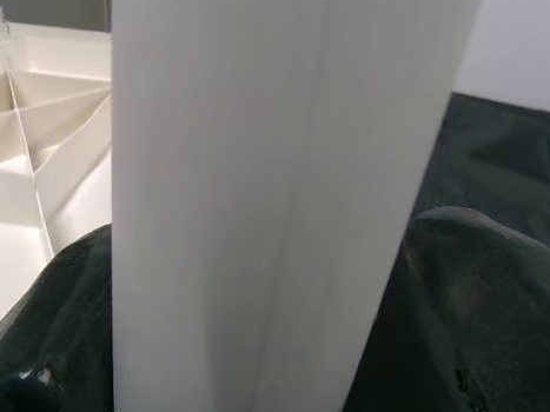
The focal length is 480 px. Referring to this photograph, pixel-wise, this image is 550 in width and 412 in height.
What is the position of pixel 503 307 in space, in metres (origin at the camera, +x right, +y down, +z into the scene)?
(0.031, 0.014, 0.067)

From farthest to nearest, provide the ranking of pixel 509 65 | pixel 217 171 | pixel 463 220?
pixel 509 65
pixel 463 220
pixel 217 171

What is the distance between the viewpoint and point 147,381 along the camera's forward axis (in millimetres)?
62

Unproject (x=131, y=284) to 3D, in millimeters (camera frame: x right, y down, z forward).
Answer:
(-18, 10, 60)

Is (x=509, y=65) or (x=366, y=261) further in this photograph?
(x=509, y=65)

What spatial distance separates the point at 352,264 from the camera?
5.9cm

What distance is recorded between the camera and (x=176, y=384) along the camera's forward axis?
6.1 cm

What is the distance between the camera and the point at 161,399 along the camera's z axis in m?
0.062

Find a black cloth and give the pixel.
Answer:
(538, 155)

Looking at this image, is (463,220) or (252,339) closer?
(252,339)

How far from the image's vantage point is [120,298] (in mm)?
62

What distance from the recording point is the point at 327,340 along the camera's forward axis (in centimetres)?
6.1

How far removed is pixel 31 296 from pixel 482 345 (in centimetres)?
6.2

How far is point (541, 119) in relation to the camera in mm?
521

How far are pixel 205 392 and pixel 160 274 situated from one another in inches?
0.65

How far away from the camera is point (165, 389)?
0.202 feet

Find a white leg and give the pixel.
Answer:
(280, 180)

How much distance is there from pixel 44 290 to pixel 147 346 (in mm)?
16
